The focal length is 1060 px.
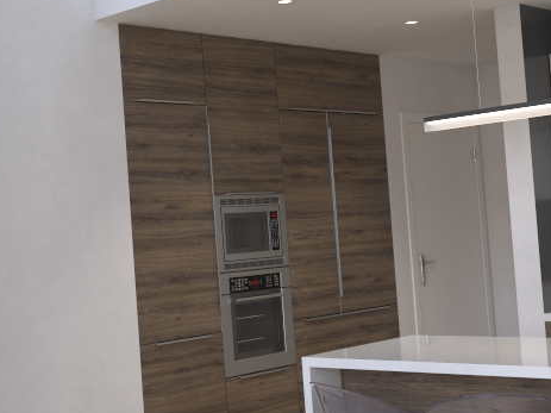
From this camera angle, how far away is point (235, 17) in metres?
5.46

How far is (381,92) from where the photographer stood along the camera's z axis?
277 inches

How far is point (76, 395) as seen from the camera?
197 inches

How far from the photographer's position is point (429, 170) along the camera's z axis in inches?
291

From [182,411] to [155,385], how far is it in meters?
0.24

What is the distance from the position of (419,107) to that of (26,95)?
327cm

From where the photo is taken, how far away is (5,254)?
15.6 feet

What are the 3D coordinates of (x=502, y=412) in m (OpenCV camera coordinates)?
(0.76, 0.69, 3.59)

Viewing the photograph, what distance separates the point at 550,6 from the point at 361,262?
195cm

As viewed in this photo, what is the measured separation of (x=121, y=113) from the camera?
534 cm

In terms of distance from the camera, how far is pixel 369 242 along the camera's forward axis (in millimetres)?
6822

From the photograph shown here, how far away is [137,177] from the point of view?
17.7ft

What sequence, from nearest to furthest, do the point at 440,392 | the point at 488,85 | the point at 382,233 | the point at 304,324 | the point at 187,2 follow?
the point at 440,392, the point at 187,2, the point at 304,324, the point at 382,233, the point at 488,85

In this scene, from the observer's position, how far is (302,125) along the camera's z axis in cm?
641

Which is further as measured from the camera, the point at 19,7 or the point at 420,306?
the point at 420,306

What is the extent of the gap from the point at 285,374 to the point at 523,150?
1.84 metres

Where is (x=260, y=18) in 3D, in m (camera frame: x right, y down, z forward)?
(-0.08, -0.99, 5.54)

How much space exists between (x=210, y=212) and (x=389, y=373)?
68.8 inches

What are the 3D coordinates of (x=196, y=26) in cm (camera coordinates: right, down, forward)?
(-42, -96, 562)

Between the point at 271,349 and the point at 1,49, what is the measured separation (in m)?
5.07

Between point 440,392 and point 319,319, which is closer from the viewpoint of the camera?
point 440,392

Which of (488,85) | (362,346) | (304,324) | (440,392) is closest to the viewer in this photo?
(440,392)

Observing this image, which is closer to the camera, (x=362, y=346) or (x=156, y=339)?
(x=362, y=346)
